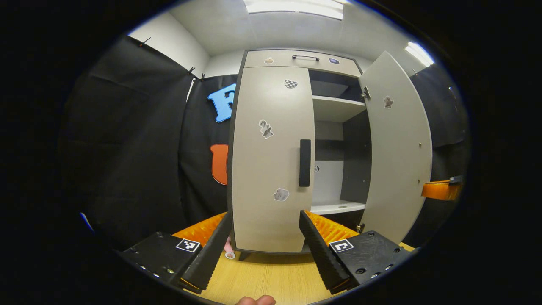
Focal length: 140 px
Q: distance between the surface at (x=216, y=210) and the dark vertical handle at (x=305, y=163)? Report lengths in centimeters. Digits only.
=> 81.7
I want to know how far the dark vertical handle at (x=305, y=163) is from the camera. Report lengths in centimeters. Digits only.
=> 34.1
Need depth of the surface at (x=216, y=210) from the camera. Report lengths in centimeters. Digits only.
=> 84.6
